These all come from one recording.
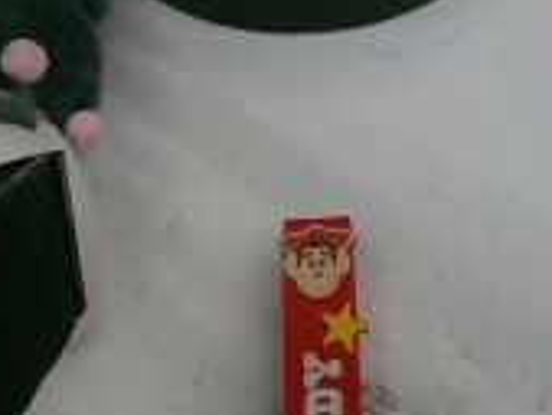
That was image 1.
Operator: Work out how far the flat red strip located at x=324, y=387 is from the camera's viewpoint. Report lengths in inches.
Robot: The camera is 6.1 inches from the flat red strip located at x=324, y=387.
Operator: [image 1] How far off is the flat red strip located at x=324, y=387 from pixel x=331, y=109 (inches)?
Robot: Roughly 3.3 inches in a straight line.
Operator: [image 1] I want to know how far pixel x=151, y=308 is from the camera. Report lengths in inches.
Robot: About 7.0 inches from the camera.
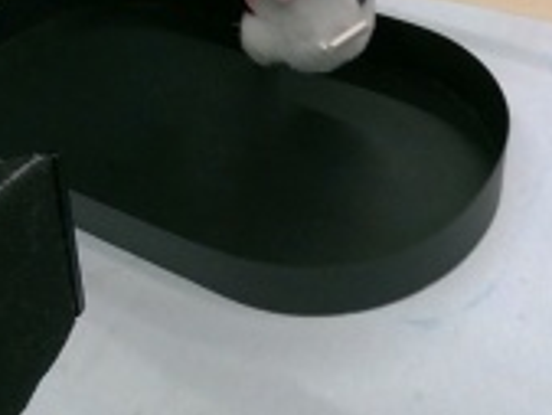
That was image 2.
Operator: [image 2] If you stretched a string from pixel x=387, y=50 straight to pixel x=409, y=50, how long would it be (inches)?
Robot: Estimated: 0.5 inches.
